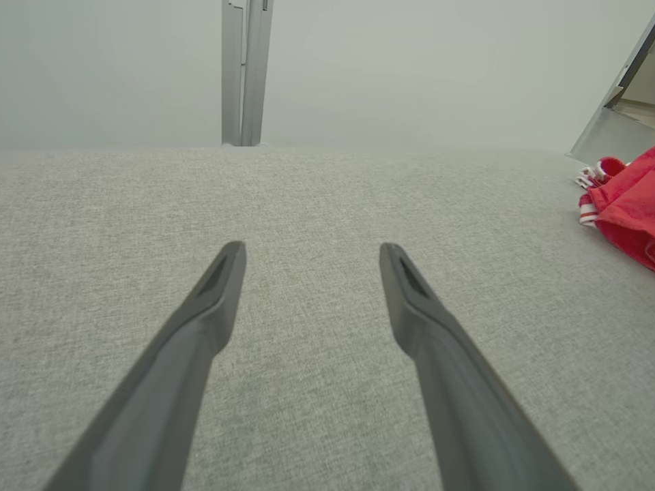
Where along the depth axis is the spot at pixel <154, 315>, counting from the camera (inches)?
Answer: 6.0 in
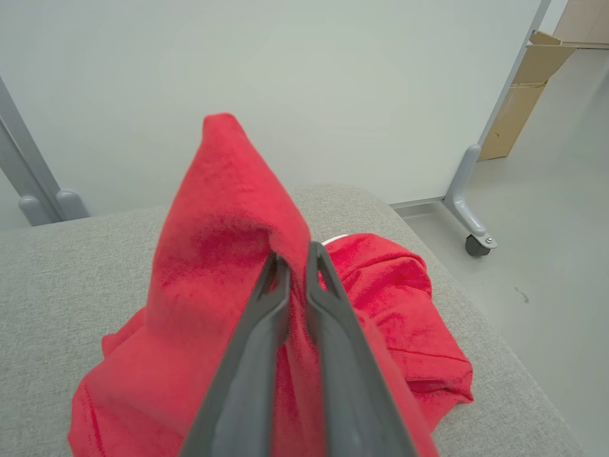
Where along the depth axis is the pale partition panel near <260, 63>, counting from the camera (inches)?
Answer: 21.7 in
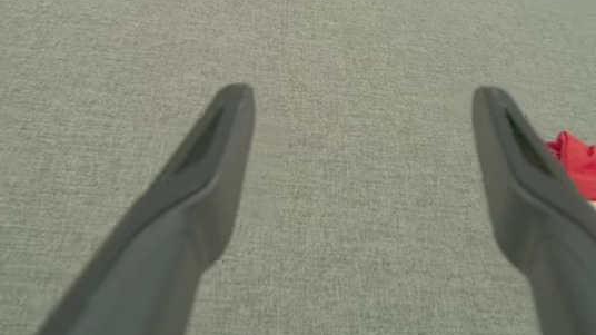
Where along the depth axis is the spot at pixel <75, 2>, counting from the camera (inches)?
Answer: 11.0 in
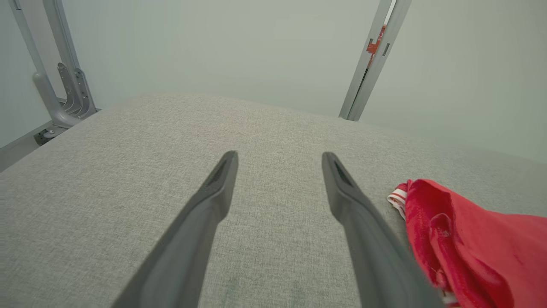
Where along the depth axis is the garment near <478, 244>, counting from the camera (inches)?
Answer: 6.4 in
